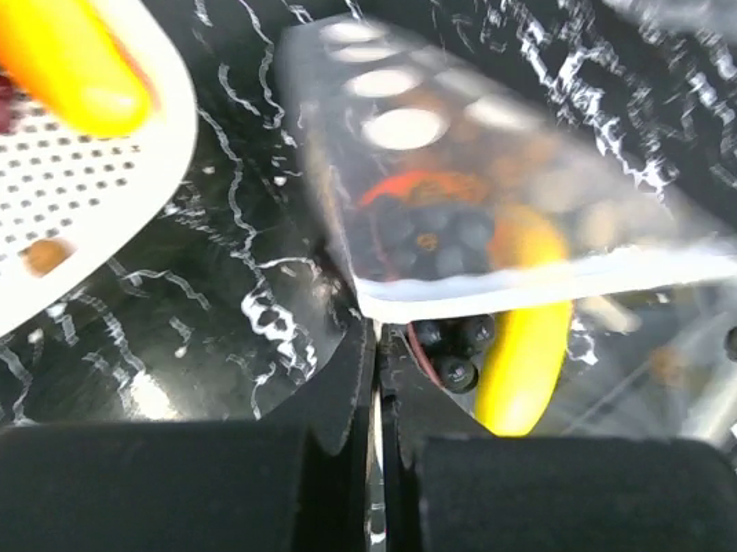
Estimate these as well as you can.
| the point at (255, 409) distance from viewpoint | 3 inches |
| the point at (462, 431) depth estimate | 3 inches |
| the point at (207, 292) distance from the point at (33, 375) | 5 inches |
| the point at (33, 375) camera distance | 14 inches |
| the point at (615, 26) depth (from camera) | 17 inches |
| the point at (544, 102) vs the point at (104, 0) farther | the point at (544, 102) |
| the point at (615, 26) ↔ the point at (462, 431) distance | 18 inches |
